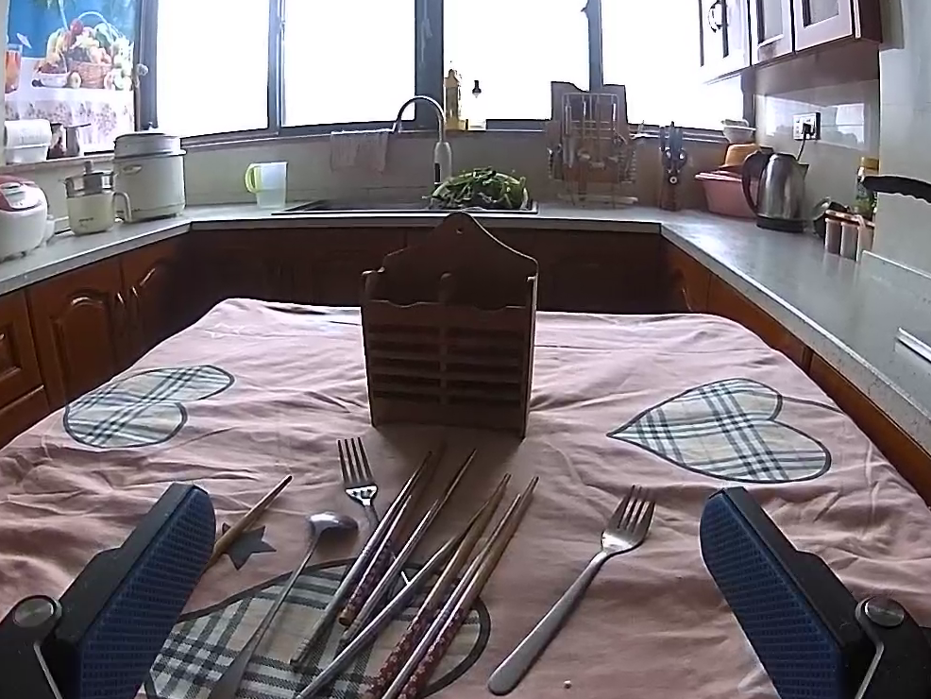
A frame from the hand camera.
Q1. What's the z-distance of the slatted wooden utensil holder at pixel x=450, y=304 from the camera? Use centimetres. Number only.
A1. 48.7

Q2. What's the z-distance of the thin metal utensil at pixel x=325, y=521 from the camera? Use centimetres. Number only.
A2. 37.1

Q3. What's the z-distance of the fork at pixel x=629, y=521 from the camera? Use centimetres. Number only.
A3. 37.1

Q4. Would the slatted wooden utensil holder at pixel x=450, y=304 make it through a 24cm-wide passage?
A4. yes

